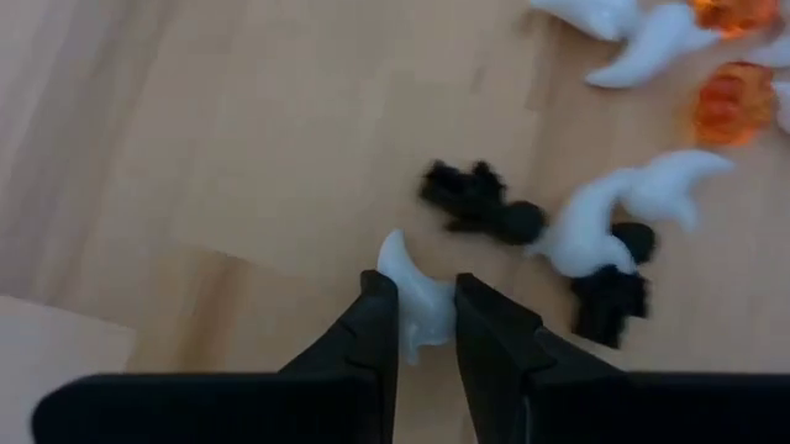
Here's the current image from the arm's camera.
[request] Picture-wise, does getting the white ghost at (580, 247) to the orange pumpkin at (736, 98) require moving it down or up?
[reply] up
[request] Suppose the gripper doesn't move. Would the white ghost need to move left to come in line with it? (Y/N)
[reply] Y
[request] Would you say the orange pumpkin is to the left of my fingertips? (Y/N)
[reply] N
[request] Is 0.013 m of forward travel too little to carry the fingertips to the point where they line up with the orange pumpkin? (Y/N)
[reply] Y
